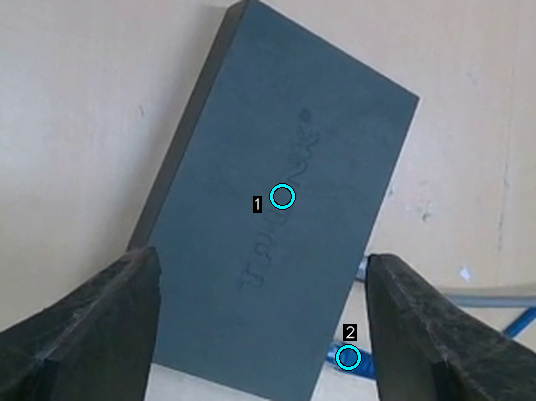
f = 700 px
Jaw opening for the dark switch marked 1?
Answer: Best guess: 10.1 centimeters.
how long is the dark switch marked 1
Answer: I'd say 15.6 centimeters.
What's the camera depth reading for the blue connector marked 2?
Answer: I'd estimate 33.5 centimeters.
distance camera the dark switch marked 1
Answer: Approximately 30.7 centimeters.
